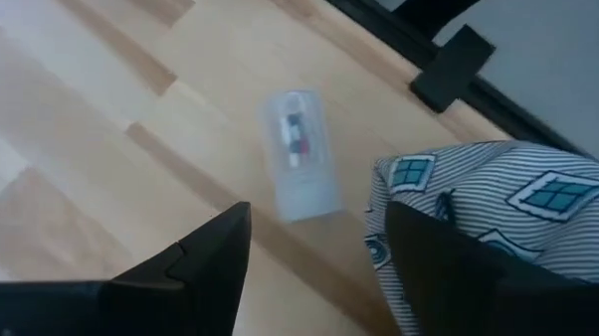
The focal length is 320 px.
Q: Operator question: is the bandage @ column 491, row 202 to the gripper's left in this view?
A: no
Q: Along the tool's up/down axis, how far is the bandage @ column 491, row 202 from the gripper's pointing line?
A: 7 millimeters up in the wrist view.
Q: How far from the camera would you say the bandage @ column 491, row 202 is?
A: The camera is 103 millimeters from the bandage @ column 491, row 202.
